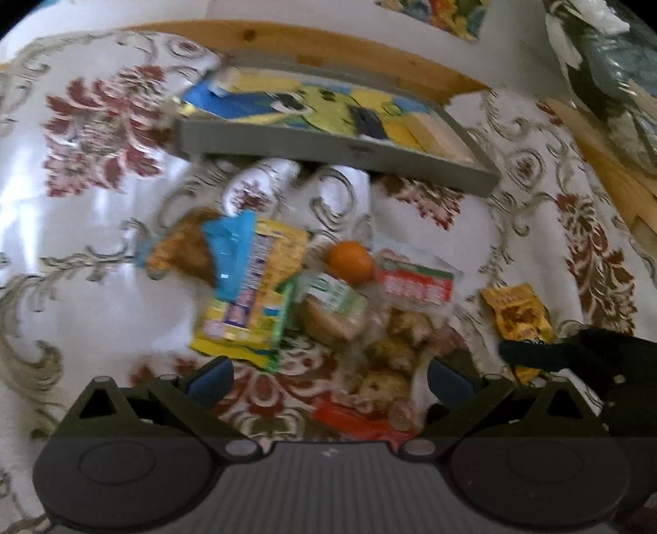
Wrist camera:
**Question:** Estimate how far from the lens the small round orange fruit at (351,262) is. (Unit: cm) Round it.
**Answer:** About 23 centimetres.

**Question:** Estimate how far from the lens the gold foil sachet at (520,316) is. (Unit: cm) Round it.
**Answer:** About 24 centimetres.

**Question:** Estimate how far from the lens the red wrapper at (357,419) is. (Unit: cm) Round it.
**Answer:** About 16 centimetres.

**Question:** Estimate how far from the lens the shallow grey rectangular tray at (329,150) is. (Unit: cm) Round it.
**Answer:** About 27 centimetres.

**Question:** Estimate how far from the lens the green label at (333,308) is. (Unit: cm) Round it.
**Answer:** About 20 centimetres.

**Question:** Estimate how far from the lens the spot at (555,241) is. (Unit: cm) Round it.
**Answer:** About 26 centimetres.

